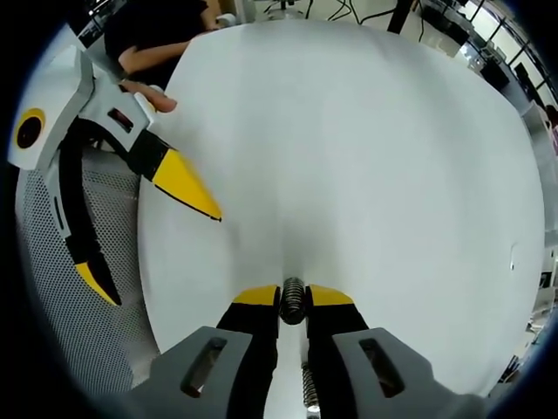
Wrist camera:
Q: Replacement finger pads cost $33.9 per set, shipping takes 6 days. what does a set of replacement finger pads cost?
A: $33.9
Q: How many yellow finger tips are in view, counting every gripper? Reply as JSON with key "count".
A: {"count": 4}
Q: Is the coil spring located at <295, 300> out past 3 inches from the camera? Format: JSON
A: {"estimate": true}
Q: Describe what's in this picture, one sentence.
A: A gripper holds a small metal coil spring over a white table, with another gripper at the left and a person's arm at the table's edge.
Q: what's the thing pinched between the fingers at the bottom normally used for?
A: Absorbing shock or storing energy
